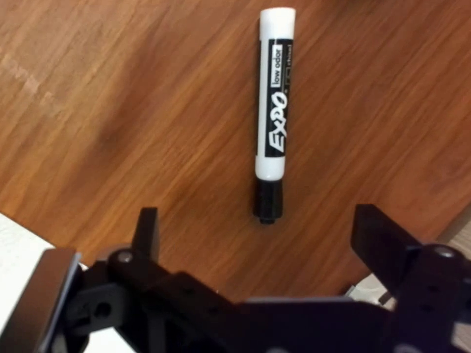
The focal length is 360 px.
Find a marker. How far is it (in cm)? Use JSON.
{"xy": [273, 108], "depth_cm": 19.7}
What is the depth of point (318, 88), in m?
0.207
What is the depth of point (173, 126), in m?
0.208
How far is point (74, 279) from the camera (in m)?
0.105
